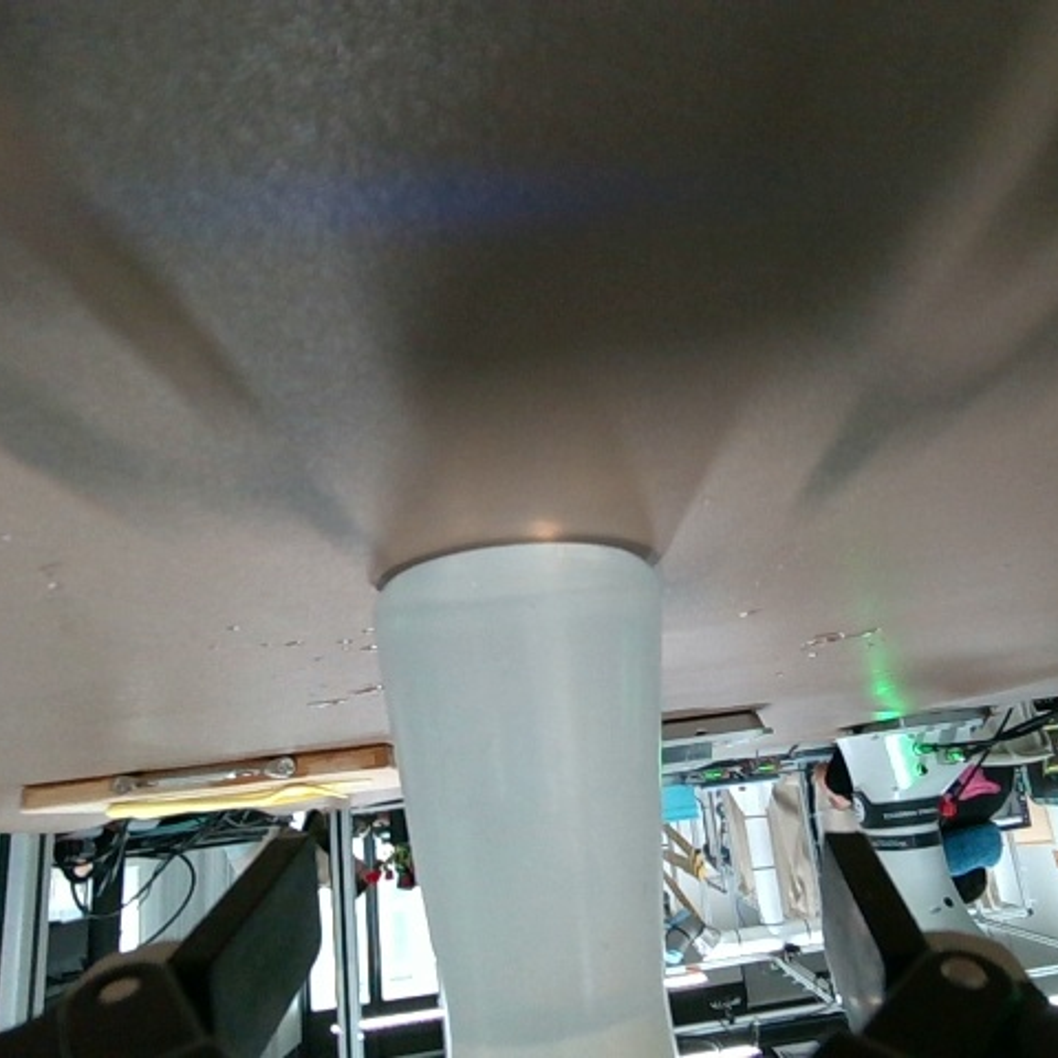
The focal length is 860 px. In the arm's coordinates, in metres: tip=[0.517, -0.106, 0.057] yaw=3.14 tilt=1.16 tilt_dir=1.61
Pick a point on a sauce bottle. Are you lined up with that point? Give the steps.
Sauce bottle: pixel (525, 772)
Where the gripper would land if lowered straight down: (544, 530)
Gap right in the image: about -0.010 m
Gap up in the image: about -0.013 m
Image right, in the arm's axes = (cos(yaw), sin(yaw)) = (cos(3.14), sin(3.14)) = (-1.000, 0.002)
Image up, in the arm's axes = (-sin(yaw), cos(yaw)) = (-0.002, -1.000)
Move = gap right * image right + gap up * image up = -0.010 * (-1.000, 0.002) + (-0.013) * (-0.002, -1.000) = (0.010, 0.013) m
Goal = tip + move = (0.517, -0.106) + (0.010, 0.013) = (0.527, -0.093) m
Length of the move = sqrt(0.010^2 + 0.013^2) = 0.016 m
Lined up (within 0.02 m)? 0.016 < 0.02, so yes
